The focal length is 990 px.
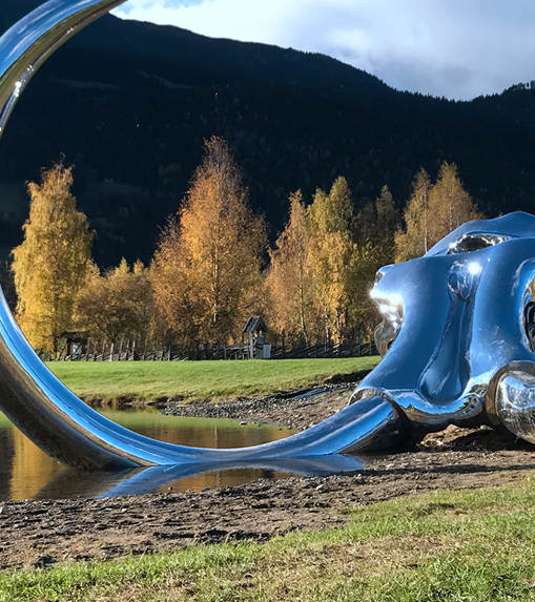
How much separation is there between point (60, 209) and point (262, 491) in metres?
32.8

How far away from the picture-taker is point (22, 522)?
790cm

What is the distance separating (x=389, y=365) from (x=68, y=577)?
25.2ft

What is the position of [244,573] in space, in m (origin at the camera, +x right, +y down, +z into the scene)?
(-0.12, 1.42, 5.38)

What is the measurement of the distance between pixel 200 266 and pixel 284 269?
15203 millimetres

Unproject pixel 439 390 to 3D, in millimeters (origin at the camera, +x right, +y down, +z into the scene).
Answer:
(2142, 1103, 12289)

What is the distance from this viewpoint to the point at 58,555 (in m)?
6.39

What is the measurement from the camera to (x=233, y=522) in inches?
296

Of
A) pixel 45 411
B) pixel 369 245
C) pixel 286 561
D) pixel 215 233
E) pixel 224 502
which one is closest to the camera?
pixel 286 561

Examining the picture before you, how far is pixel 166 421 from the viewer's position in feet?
64.9

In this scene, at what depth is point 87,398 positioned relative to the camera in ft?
83.5

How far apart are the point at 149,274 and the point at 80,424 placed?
39.7 m

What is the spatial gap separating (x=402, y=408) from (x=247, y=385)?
1243 centimetres

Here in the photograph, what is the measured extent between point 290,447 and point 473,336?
2.75m

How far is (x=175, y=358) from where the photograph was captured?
41840 mm

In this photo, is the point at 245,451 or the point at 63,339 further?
the point at 63,339

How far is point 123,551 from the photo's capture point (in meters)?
6.53

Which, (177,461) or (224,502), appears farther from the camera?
(177,461)

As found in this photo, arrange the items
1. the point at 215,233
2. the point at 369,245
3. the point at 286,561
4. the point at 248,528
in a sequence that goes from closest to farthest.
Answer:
the point at 286,561 < the point at 248,528 < the point at 215,233 < the point at 369,245

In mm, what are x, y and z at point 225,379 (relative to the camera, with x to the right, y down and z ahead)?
(-1072, 2014, 25975)

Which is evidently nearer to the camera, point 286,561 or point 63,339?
point 286,561

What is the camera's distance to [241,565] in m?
5.59

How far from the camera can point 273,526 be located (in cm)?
717
